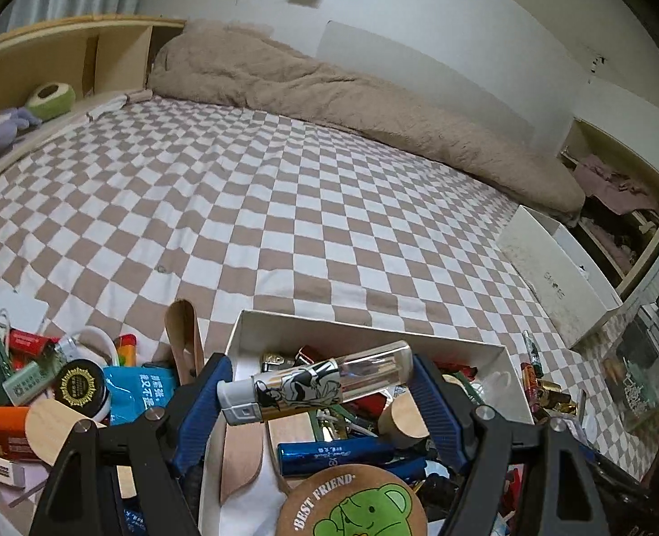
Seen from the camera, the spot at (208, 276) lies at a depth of 265 millimeters.
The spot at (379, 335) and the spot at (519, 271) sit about 478 millimeters from each other.
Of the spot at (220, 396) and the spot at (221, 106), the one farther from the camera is the spot at (221, 106).
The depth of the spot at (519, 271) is 504 millimeters.
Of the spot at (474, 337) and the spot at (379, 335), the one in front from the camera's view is the spot at (379, 335).
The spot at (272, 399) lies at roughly 94 millimeters from the camera.
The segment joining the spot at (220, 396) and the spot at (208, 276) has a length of 197 millimeters.
